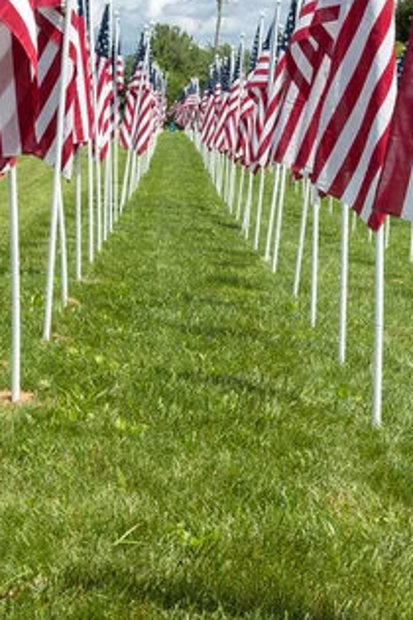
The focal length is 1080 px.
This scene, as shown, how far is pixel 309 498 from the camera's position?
5940mm

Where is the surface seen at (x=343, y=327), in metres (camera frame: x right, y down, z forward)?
(1.23, 0.16, 9.76)

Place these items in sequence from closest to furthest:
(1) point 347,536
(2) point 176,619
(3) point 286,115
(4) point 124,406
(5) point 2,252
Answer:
1. (2) point 176,619
2. (1) point 347,536
3. (4) point 124,406
4. (3) point 286,115
5. (5) point 2,252

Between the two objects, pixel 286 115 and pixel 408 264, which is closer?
pixel 286 115

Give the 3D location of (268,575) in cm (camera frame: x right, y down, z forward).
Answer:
(28, 120, 493)

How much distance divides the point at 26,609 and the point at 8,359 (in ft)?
15.8

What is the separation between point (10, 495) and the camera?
231 inches

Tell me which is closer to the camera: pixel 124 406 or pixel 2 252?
pixel 124 406

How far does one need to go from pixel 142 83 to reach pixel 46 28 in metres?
16.4

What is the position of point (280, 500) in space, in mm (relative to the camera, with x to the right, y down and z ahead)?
(401, 1037, 5933)

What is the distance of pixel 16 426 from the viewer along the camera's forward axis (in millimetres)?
7146

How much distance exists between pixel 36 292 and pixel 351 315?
362cm

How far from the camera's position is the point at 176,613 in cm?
452

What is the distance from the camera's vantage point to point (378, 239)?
761 cm

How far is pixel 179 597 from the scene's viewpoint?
471 cm

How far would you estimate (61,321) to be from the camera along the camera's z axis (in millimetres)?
10938

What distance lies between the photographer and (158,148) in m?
77.5

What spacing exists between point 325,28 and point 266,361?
2.90 meters

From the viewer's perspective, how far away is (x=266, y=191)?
37893 millimetres

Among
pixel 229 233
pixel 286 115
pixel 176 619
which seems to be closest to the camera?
pixel 176 619

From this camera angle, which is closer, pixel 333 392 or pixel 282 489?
pixel 282 489

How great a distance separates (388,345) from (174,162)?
4716 cm

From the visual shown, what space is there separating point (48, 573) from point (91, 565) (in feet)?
0.67
